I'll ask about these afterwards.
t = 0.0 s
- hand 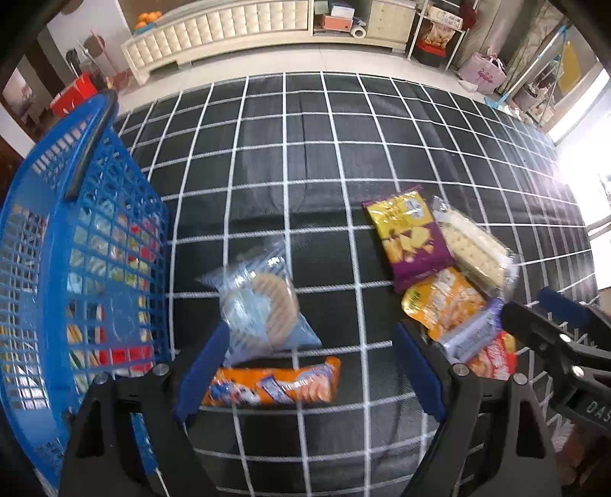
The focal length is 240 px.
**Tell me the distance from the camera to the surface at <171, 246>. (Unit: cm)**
Roughly 18.0 cm from the viewpoint.

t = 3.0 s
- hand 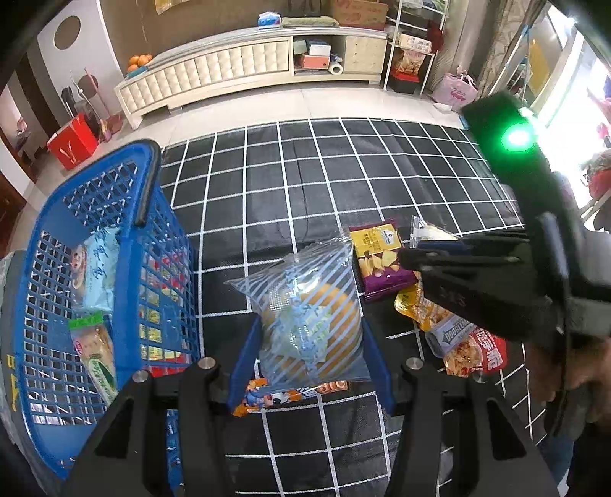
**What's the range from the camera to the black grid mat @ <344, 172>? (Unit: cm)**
Roughly 28.1 cm.

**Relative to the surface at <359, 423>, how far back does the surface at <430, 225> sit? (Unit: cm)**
7.3 cm farther.

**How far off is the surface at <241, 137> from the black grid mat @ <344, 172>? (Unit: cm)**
Approximately 17.0 cm.

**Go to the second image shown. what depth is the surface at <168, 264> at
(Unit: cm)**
Roughly 15.1 cm from the viewpoint.

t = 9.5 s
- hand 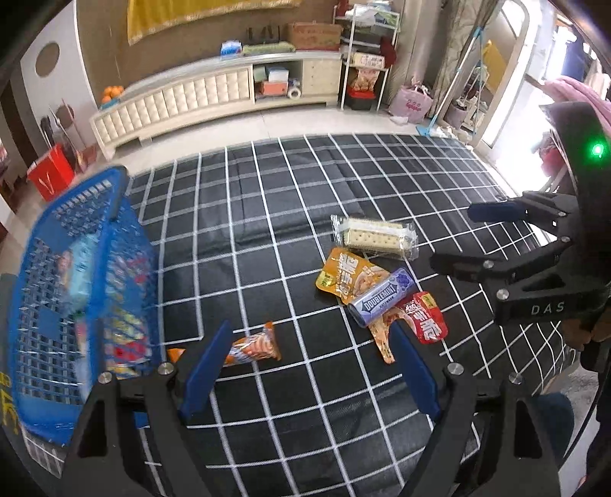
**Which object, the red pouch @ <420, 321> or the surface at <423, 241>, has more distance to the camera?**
The farther one is the surface at <423, 241>.

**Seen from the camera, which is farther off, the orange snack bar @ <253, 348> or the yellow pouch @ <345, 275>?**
I think the yellow pouch.

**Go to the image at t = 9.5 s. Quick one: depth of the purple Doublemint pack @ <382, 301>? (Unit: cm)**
Around 22.5 cm.

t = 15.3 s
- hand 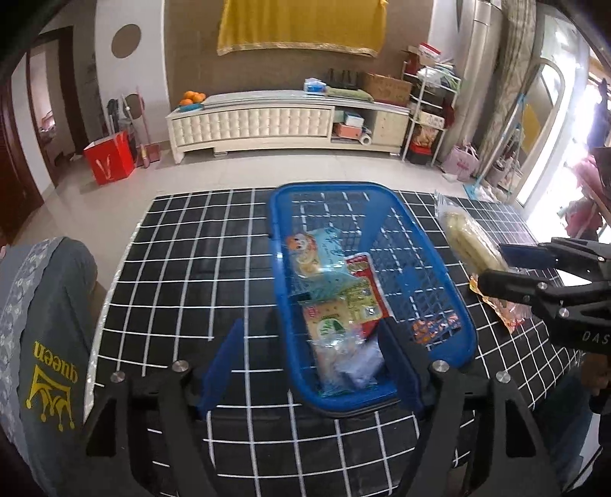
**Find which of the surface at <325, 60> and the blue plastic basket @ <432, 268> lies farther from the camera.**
The surface at <325, 60> is further.

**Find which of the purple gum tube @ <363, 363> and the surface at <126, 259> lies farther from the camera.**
It would be the surface at <126, 259>.

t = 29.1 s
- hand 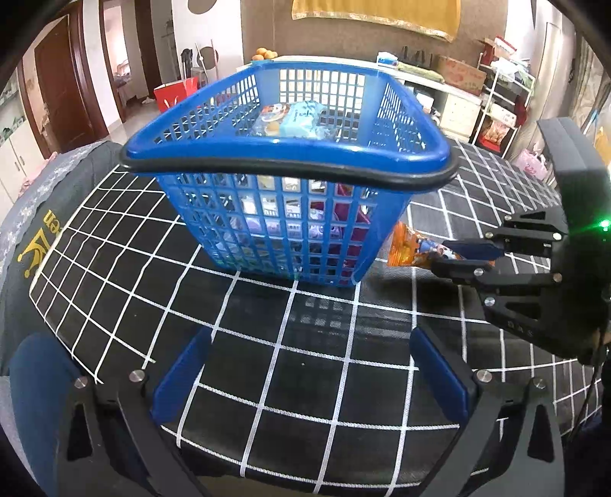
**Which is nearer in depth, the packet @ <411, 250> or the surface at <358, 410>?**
The surface at <358, 410> is the nearer one.

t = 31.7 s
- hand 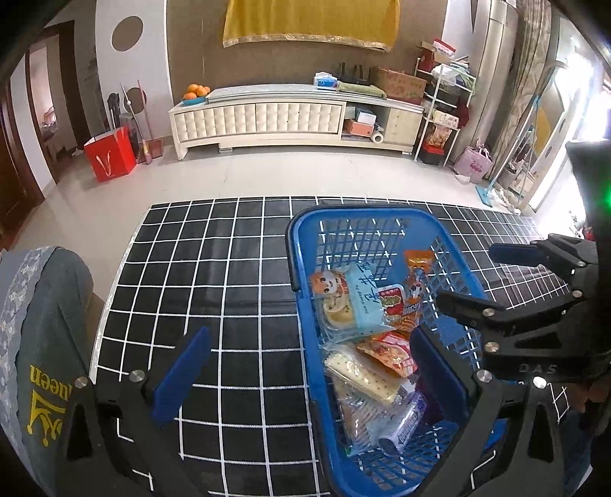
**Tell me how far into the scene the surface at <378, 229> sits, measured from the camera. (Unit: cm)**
The depth is 26.8 cm.

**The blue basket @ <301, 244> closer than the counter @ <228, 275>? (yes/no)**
yes

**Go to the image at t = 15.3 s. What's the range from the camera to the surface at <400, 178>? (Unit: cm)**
147.1 cm from the camera.

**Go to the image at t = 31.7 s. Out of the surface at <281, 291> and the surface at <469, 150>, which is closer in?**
The surface at <281, 291> is nearer the lens.

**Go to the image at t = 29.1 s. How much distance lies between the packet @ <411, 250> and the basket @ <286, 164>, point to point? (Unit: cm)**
Around 13.3 cm.

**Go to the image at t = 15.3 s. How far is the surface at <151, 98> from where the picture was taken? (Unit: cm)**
It's roughly 122.9 cm from the lens.

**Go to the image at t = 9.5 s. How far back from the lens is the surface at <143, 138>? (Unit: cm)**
That's 113.4 cm.

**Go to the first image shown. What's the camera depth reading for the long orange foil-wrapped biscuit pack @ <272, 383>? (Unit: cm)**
13.4 cm or so.

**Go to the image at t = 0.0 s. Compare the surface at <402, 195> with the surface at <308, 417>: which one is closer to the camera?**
I'd say the surface at <308, 417>.

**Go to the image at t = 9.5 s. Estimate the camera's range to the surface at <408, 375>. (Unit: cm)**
Maybe 8.2 cm.

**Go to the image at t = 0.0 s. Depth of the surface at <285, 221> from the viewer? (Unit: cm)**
Somewhere near 18.7 cm.

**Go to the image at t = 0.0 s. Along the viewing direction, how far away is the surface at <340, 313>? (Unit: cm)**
Looks like 16.8 cm.

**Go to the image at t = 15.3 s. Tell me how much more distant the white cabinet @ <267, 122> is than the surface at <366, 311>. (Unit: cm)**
It's 104.3 cm farther away.

